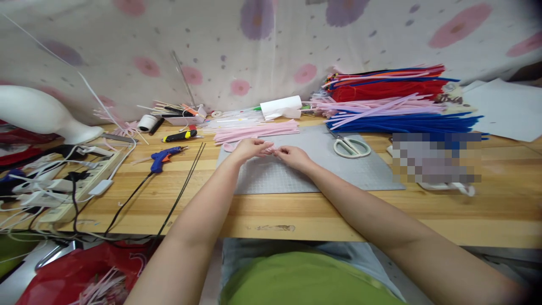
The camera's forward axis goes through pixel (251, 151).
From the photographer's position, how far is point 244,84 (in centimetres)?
50.2

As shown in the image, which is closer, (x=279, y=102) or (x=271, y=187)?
(x=271, y=187)

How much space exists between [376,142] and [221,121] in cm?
52.9

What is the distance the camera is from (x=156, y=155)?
1.510 feet

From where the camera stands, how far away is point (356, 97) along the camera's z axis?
1.405 ft

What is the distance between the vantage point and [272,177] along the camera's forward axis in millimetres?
359

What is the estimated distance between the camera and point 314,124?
19.57 inches

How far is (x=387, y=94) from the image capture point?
1.363 feet

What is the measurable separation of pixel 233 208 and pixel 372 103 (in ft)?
1.90

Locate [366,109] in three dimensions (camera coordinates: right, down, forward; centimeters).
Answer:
(35.3, -17.3, 41.4)

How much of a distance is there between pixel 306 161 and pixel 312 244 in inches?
10.77

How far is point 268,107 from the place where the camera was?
0.52 meters

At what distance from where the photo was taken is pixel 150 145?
0.55m

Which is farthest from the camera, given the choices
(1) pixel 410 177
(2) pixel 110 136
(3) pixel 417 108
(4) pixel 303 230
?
(2) pixel 110 136

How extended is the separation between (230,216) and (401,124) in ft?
1.81

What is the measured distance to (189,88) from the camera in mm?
496

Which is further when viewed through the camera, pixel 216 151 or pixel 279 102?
pixel 279 102

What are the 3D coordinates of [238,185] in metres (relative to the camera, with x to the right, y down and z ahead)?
(-0.035, 0.118, 0.358)

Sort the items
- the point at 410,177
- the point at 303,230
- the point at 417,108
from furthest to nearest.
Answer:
the point at 417,108 > the point at 410,177 > the point at 303,230

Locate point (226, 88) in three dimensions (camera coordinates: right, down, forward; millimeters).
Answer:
(-97, -327, 517)

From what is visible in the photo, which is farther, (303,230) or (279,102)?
(279,102)

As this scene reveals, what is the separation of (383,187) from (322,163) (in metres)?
0.14

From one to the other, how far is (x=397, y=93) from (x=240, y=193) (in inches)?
24.07
